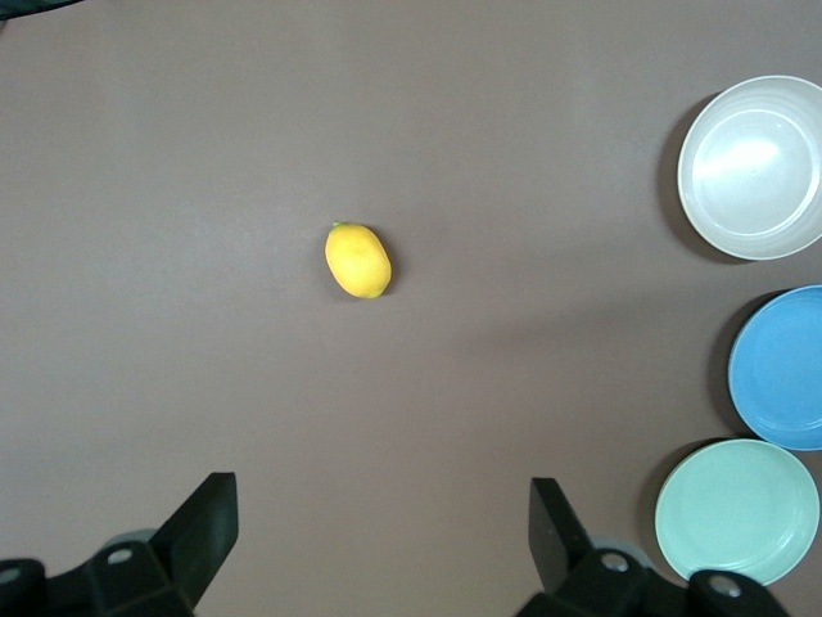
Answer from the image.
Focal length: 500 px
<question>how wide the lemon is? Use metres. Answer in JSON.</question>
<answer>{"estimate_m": 0.060}</answer>
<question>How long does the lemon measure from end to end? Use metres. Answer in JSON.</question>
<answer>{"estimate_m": 0.090}</answer>
